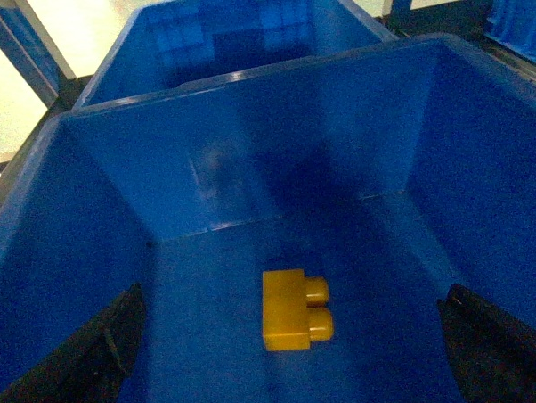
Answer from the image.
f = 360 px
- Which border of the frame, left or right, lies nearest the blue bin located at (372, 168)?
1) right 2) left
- 1)
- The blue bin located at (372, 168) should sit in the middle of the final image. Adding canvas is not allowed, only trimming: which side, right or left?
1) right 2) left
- 2)
